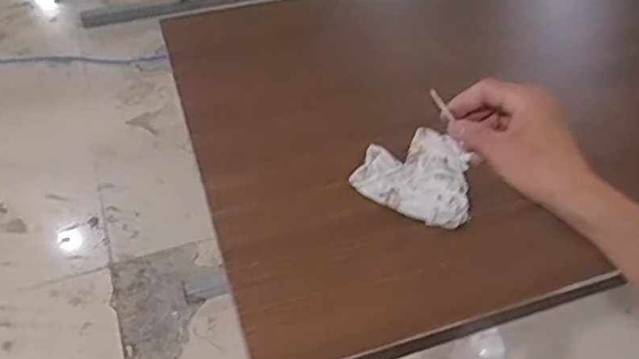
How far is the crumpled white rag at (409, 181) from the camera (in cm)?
85.1
